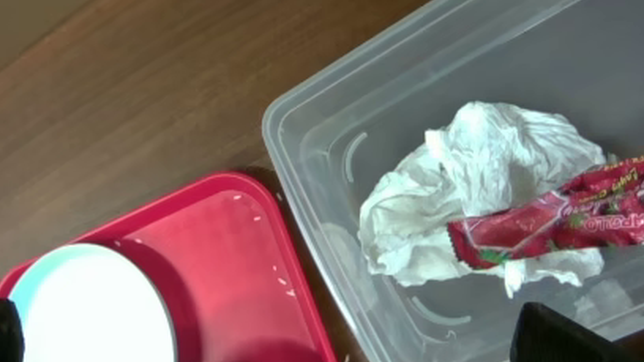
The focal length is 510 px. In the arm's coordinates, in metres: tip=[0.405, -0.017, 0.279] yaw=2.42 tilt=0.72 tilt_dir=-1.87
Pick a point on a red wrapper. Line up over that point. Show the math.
Red wrapper: at (572, 218)
Spot straight below the gripper: (403, 272)
Error right in the picture ≈ 0.098 m
Error up in the picture ≈ 0.033 m
Picture right, in the arm's axes = (cos(yaw), sin(yaw)) = (cos(2.42), sin(2.42)) = (-0.751, 0.661)
Picture up, in the arm's axes = (-sin(yaw), cos(yaw)) = (-0.661, -0.751)
Move = error right × picture right + error up × picture up = 0.098 × (-0.751, 0.661) + 0.033 × (-0.661, -0.751) = (-0.095, 0.040) m
New position = tip + move = (0.405, -0.017) + (-0.095, 0.040) = (0.310, 0.023) m
Length of the move = √((-0.095)² + 0.040²) = 0.103 m
Lined up already (within 0.02 m)? 0.103 ≥ 0.02, so no
